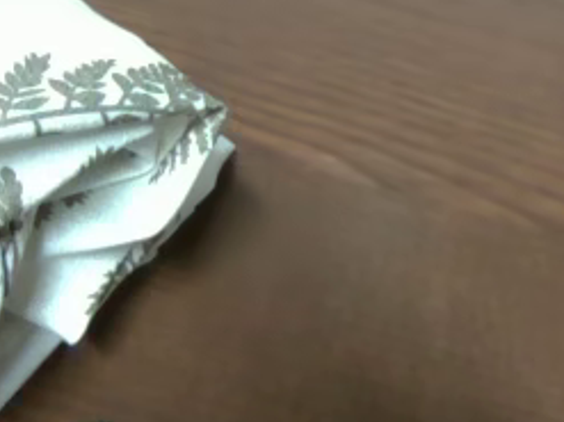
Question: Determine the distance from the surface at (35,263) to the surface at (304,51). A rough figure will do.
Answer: 21 cm

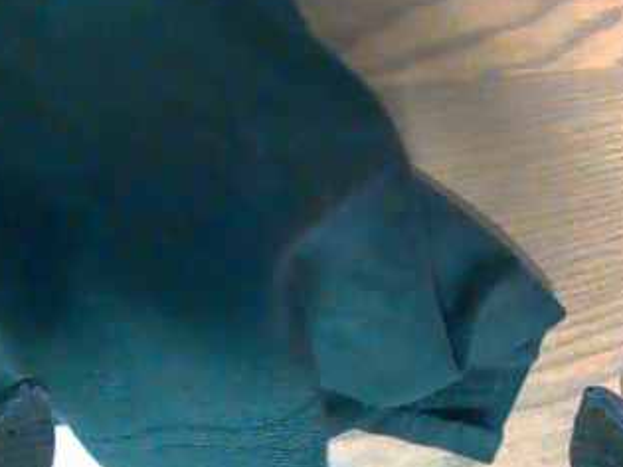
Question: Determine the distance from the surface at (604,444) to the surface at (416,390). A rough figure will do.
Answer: 21 cm

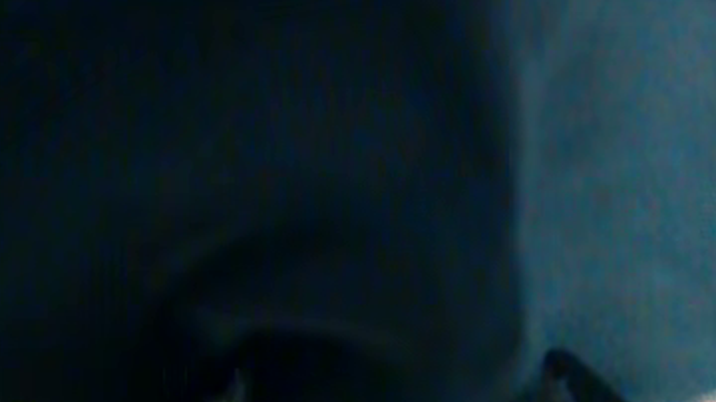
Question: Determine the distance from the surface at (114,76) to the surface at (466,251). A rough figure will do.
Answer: 7 cm

